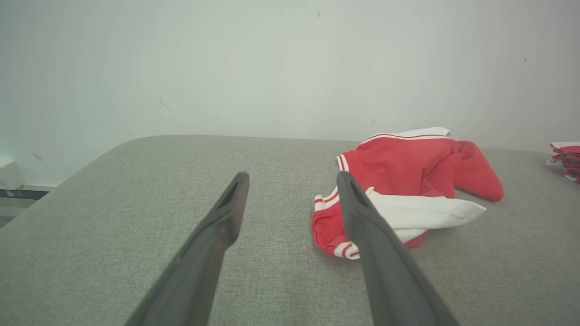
The image puts the garment @ (408, 176) at a depth of 26.8 centimetres.
Along the camera's viewing axis, pixel (195, 104) is 59.2 centimetres out.
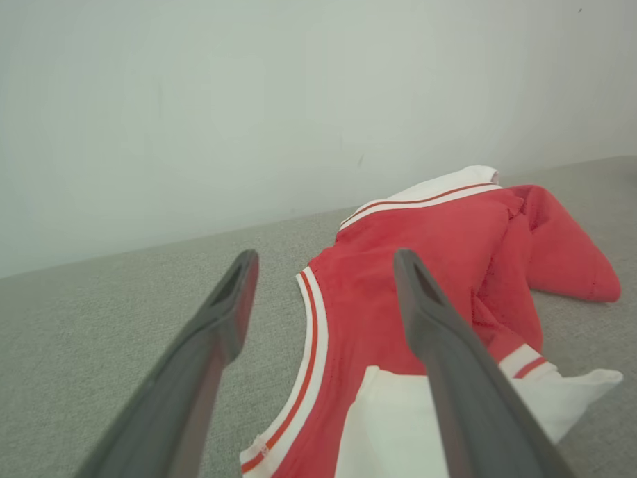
The image puts pixel (522, 240) at a depth of 24.3 centimetres.
Along the camera's viewing axis, pixel (250, 194) is 52.1 centimetres out.
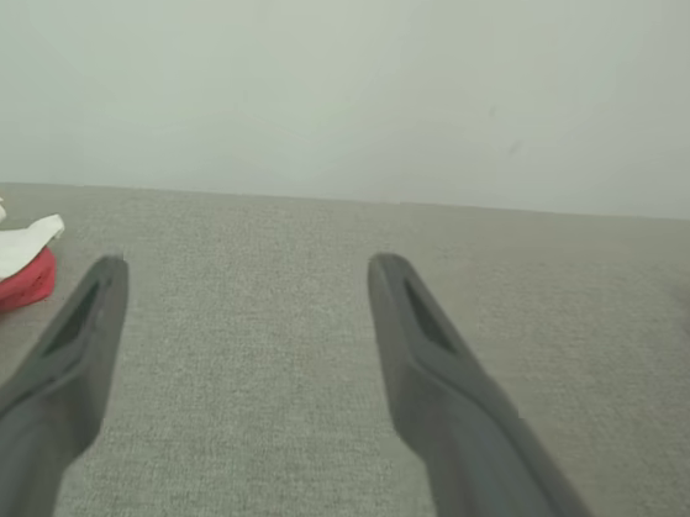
The image puts pixel (349, 22) at a depth of 56.5 centimetres.
Along the camera's viewing axis, pixel (595, 339) is 32.8 centimetres out.
